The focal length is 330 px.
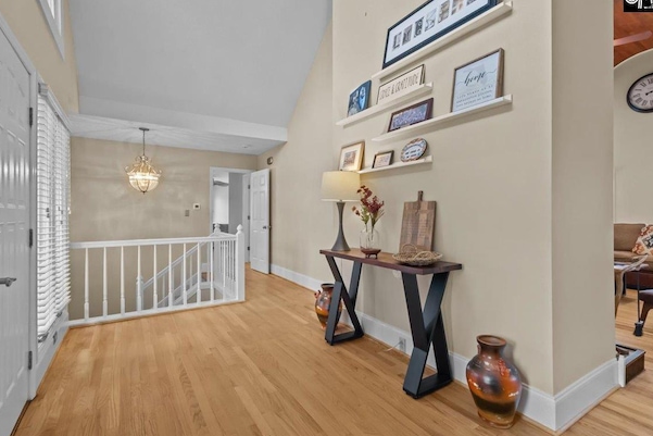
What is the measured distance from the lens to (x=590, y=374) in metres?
1.94

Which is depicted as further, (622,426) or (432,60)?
(432,60)

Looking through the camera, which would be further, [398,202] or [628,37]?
[628,37]

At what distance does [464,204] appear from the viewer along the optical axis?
219 centimetres

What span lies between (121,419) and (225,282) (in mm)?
2825

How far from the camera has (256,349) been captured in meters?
2.80

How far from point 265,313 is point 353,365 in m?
1.57

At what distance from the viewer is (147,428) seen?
1792 mm

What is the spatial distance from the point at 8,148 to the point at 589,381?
11.3ft

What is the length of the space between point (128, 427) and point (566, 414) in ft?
7.78

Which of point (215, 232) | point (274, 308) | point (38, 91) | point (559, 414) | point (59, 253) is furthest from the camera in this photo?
point (215, 232)

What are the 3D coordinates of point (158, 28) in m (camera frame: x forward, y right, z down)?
(4.00, -2.05, -2.30)

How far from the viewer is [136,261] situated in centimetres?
596

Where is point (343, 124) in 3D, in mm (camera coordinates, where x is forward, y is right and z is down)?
(3301, 177, -946)

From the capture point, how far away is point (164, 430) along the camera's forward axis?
5.84ft

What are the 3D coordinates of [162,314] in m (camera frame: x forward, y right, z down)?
(3.74, -1.85, 1.09)

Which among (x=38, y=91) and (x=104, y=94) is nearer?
(x=38, y=91)

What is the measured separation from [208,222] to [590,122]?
6.14m

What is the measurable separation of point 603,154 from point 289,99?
14.2ft

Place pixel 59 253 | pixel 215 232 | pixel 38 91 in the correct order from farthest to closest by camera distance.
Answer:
pixel 215 232 → pixel 59 253 → pixel 38 91

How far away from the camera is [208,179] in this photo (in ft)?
21.6

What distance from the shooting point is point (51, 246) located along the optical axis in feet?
8.82

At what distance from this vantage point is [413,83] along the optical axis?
2.58 meters
